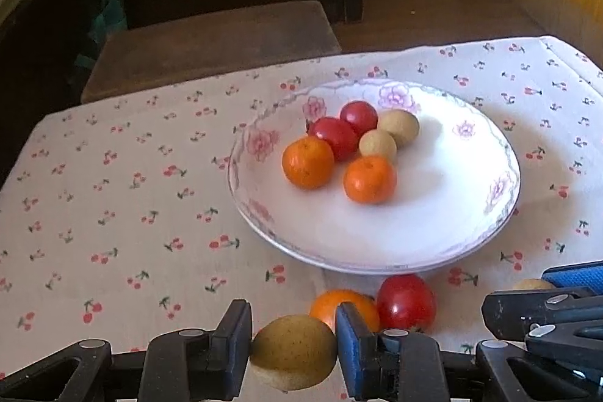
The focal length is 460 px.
Query: Cutting away the image from the top down, is the tangerine at <306, 159> gone before the red tomato at <404, 300>?
Result: yes
Query: Assuming x increases rightward, does the red tomato at <404, 300> have a larger x-coordinate than the image's centre pixel?
Result: yes
Query: In the camera image, the tangerine at <306, 159> is absent from which side of the red tomato at <404, 300>: right or left?
Result: right
Query: Suppose a leash fixed at the camera lets a toy go as far as the tangerine at <306, 159> at most. Could the toy get to the yellow fruit at <292, 355>?
Result: yes
